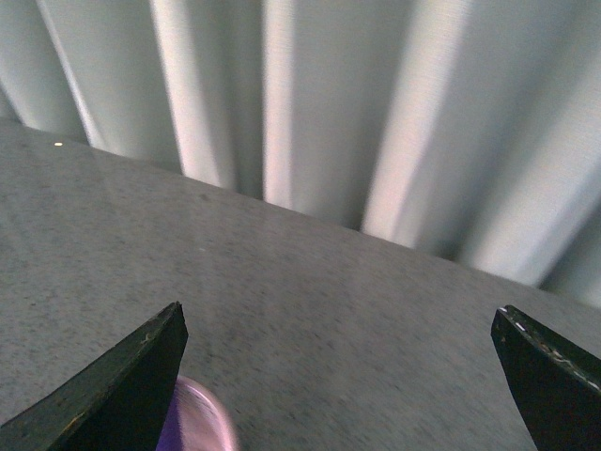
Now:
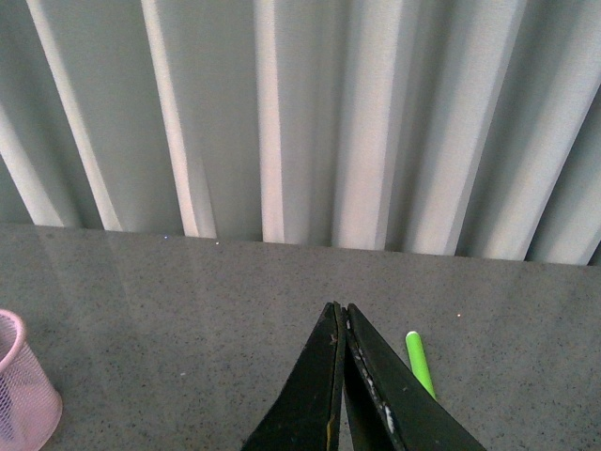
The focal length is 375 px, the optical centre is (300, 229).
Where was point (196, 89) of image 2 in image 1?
[493, 33]
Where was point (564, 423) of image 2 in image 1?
out of view
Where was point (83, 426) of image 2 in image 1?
out of view
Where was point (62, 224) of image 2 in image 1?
[216, 183]
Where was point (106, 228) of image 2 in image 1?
[269, 202]
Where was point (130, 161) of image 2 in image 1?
[331, 123]
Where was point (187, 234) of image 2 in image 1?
[374, 233]
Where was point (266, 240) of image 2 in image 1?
[485, 268]
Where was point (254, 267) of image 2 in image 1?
[480, 315]
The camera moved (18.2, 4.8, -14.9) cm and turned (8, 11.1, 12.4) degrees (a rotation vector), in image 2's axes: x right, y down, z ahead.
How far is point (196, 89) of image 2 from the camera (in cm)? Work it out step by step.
Same point in image 1: (493, 33)
Lens distortion: small
Without the rotation = (493, 33) rotated by (-8, -11.1, -12.4) degrees = (366, 81)
Parallax in x = 366 - 196 = 170 px
Pixels from centre = 366 - 300 = 66 px
Depth = (focal length × move right - pixels from centre × move ahead) / parallax = (375 × 18.2 - 66 × (-14.9)) / 170 = (6825 - (-983.4)) / 170 = 7808.4 / 170 = 45.9 cm
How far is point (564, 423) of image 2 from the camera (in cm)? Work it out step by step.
Same point in image 1: out of view, so can't triangulate
Estimated depth ≈ 32.8 cm
